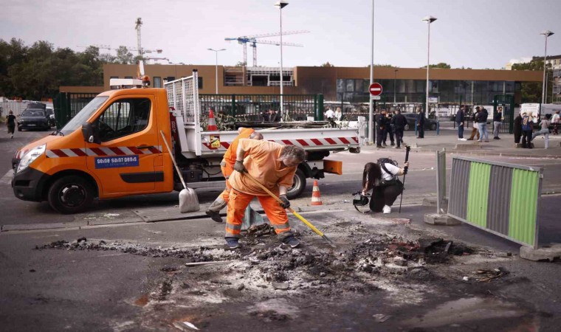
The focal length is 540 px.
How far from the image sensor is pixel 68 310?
4.89 m

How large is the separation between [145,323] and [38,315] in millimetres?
980

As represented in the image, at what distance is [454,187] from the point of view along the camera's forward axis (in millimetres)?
8094

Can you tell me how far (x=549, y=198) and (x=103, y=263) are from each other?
8704 millimetres

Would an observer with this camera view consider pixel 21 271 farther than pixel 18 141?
No

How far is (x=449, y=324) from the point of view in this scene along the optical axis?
4594 mm

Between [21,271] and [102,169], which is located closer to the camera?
[21,271]

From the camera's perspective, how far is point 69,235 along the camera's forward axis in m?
7.88

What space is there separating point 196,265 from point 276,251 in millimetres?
991

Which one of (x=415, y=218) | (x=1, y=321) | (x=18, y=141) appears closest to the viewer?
(x=1, y=321)

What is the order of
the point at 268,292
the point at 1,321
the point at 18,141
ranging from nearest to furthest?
the point at 1,321
the point at 268,292
the point at 18,141

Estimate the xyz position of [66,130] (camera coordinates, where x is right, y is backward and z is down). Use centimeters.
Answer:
(-380, -962, -62)

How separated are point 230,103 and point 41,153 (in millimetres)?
4710

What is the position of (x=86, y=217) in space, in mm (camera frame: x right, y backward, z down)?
(-3330, -9336, 882)

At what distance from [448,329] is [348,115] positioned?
92.8 ft

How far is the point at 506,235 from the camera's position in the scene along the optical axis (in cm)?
682

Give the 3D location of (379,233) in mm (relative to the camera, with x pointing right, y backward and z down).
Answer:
(1434, -7902, 983)

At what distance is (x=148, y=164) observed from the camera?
32.3ft

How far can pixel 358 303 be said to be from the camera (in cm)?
511

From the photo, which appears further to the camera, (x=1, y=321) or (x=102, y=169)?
(x=102, y=169)

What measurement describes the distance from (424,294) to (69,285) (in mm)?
3605

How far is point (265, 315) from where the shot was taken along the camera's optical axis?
15.8ft

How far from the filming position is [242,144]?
6.95m
